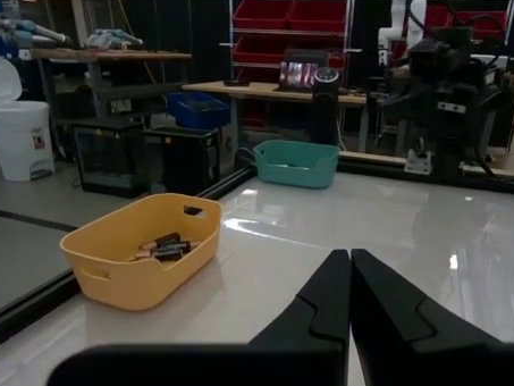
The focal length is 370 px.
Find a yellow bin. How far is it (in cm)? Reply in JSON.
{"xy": [133, 284], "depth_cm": 32.3}
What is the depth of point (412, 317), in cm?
6.5
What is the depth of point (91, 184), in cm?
285.5
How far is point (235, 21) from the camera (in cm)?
363.3
